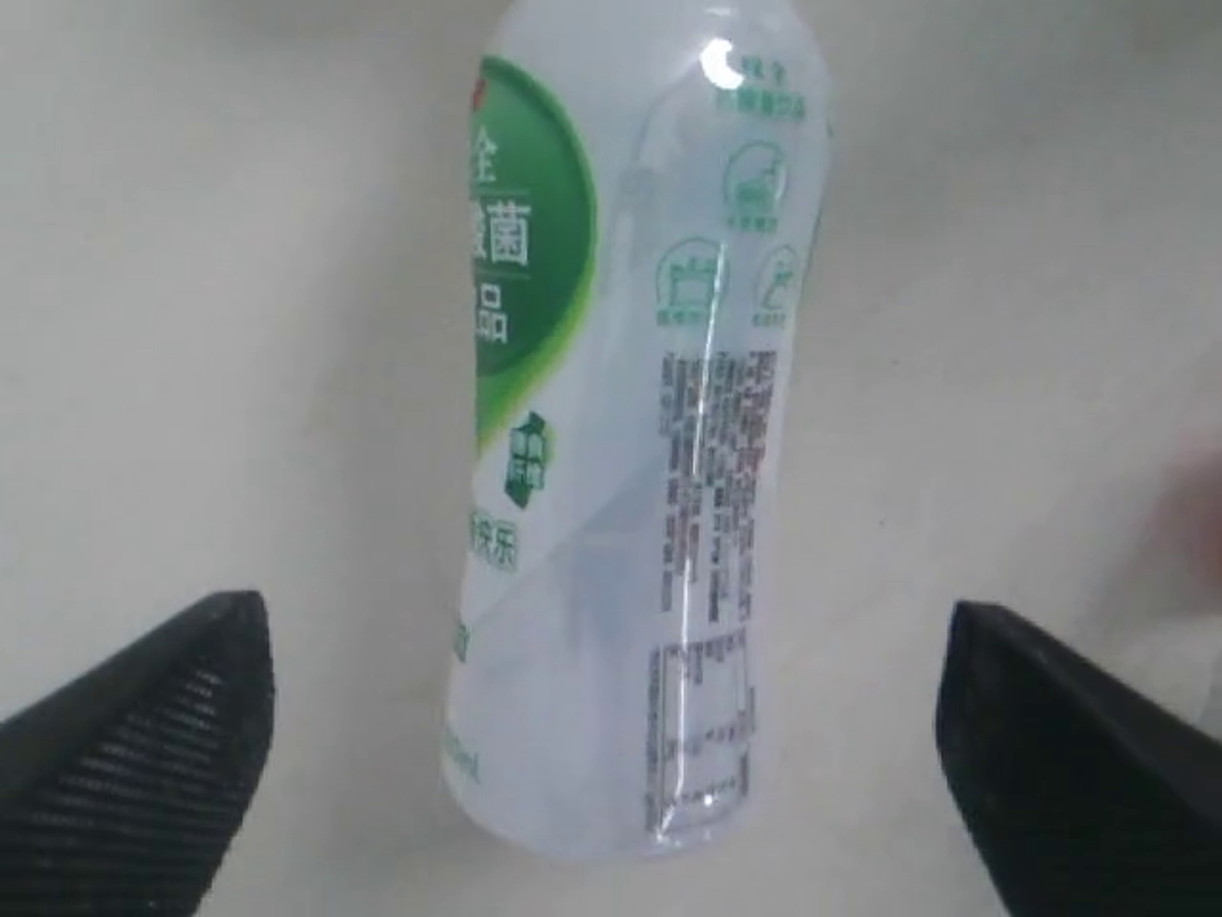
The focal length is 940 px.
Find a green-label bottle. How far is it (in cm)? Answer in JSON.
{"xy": [629, 440], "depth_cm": 14.8}
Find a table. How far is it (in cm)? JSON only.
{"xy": [231, 287], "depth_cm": 21.7}
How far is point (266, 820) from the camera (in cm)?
23.7
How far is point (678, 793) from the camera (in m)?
0.154
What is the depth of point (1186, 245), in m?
0.195
